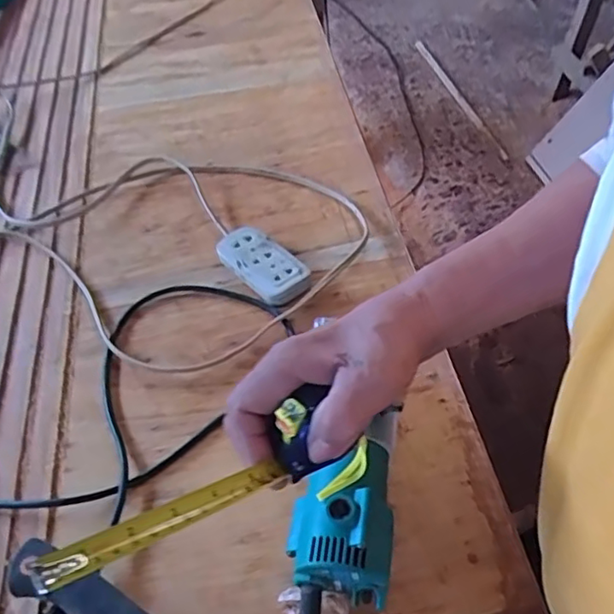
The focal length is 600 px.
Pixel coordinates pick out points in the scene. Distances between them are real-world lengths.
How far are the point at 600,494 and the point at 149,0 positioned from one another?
127.4 centimetres

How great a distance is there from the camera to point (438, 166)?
213.7cm

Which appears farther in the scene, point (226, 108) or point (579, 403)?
point (226, 108)

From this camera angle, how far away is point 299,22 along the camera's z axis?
3.833 ft

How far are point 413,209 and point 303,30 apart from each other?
981mm

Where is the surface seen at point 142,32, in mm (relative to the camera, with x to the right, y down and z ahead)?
(-298, -492, 1186)

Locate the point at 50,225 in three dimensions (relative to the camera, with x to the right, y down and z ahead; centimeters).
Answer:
(-31.4, -9.7, 77.5)

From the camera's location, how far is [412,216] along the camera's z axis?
79.96 inches

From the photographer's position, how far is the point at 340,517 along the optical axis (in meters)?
0.417

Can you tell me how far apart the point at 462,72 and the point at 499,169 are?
0.780 metres

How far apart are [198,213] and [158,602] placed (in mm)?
485

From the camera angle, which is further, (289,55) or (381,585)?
(289,55)

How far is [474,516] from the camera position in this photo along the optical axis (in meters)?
0.482

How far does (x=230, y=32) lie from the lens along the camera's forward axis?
1.159 metres

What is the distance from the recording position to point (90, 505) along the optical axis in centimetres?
51.6

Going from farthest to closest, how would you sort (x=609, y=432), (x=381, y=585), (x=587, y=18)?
(x=587, y=18), (x=381, y=585), (x=609, y=432)

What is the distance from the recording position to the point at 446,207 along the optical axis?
6.414 feet

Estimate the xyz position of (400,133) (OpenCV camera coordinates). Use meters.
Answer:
(0.351, -0.633, 2.318)

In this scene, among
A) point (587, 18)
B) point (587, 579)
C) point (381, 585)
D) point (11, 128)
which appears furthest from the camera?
point (587, 18)

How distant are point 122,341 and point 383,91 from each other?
2165 millimetres

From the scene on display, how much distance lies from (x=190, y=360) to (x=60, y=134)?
19.66 inches

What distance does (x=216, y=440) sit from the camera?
55.5 cm
